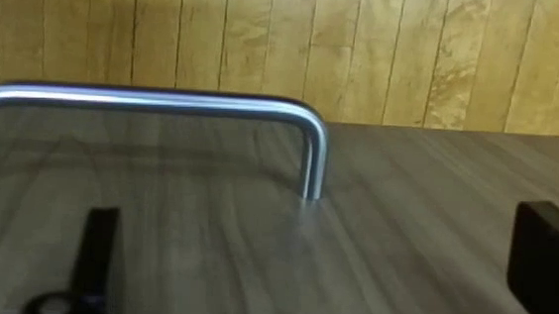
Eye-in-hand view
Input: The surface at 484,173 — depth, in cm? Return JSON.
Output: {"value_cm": 26.4}
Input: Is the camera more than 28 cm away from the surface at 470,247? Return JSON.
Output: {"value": false}
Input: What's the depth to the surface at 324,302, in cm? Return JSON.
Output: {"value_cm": 16.9}
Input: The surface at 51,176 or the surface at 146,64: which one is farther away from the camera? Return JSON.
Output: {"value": "surface at 146,64"}
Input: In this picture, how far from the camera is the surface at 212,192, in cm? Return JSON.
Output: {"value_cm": 21.8}
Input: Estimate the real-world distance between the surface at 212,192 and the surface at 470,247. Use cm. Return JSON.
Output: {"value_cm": 7.4}
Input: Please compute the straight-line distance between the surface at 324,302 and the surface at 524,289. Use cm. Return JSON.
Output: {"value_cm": 4.2}
